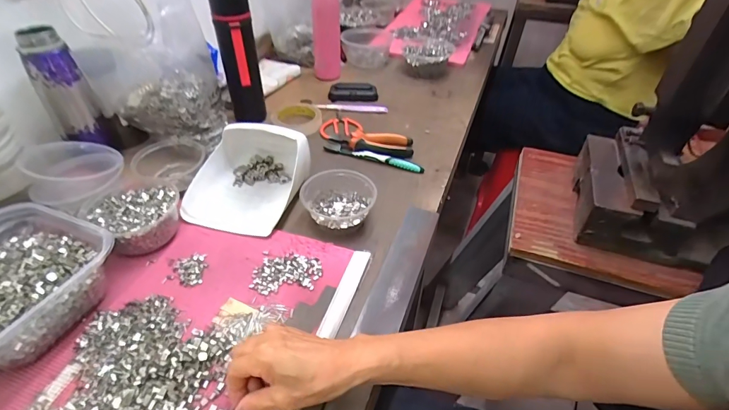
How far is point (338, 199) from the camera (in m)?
0.56
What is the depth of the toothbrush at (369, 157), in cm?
70.3
